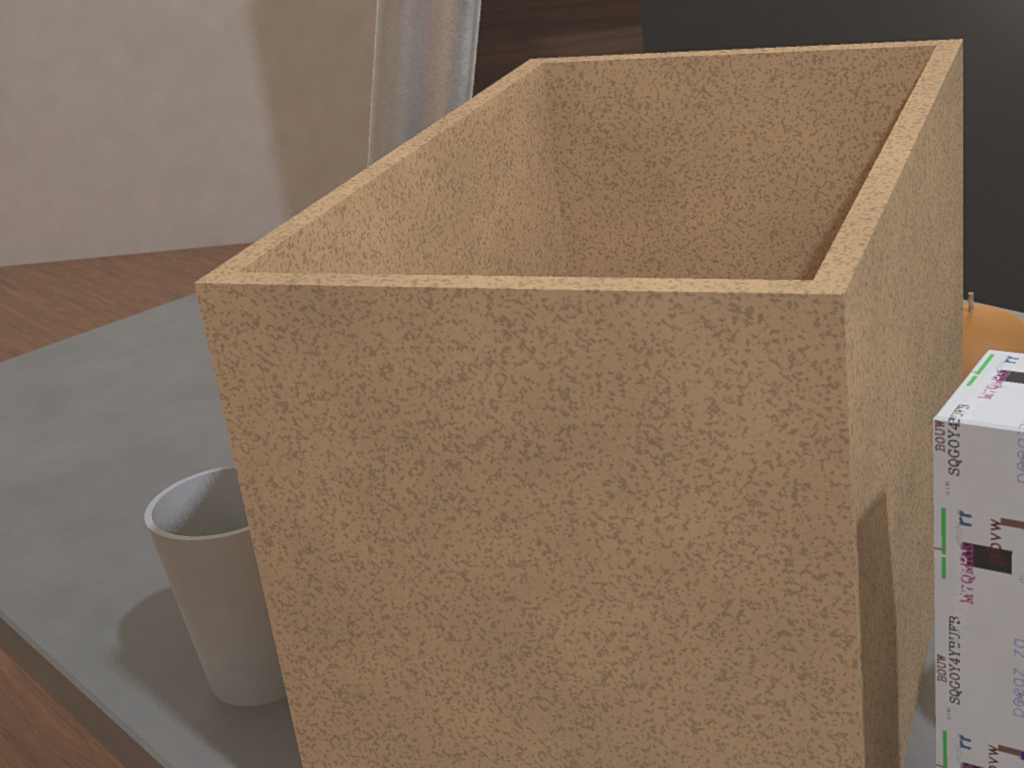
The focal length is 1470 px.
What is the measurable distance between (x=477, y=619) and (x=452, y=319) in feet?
0.344

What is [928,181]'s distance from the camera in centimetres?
53.8

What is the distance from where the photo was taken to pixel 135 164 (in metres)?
3.289

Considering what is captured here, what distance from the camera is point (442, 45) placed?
0.768 m

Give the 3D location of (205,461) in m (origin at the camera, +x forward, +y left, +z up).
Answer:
(0.856, 0.179, -0.045)

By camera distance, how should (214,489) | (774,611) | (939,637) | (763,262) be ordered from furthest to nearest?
(763,262), (214,489), (774,611), (939,637)

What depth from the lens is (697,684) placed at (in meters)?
0.451

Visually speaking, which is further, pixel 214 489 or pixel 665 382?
pixel 214 489

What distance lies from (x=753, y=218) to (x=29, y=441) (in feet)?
1.594

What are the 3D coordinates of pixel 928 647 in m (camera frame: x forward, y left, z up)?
(0.603, -0.171, -0.108)

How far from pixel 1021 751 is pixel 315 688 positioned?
23.5 cm

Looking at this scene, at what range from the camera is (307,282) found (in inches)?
17.44

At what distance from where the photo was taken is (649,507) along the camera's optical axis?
430 millimetres

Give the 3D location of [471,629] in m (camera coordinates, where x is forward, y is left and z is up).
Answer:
(0.474, 0.013, -0.079)

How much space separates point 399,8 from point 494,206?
0.558ft

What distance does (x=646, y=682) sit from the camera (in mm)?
458

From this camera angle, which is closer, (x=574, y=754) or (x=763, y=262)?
(x=574, y=754)

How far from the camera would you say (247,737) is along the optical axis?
60.6cm

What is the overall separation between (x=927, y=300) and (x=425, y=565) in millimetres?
219

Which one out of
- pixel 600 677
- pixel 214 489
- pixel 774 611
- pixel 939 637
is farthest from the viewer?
pixel 214 489

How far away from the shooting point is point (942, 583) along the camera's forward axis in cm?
39.5

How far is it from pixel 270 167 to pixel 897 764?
9.491 ft

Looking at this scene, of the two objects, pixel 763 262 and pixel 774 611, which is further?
pixel 763 262
